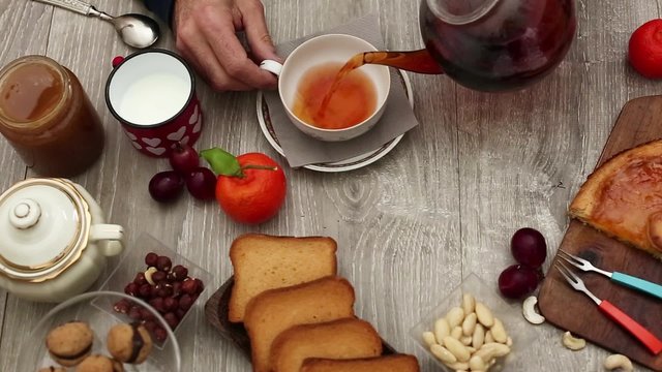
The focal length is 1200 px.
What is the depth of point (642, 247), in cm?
105.7
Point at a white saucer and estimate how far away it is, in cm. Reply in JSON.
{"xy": [342, 163], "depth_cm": 111.8}
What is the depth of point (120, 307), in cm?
99.4
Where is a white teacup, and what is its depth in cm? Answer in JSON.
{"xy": [322, 57], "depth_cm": 113.8}
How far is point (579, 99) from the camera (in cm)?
113.9
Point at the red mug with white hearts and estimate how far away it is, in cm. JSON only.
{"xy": [154, 100], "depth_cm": 110.3}
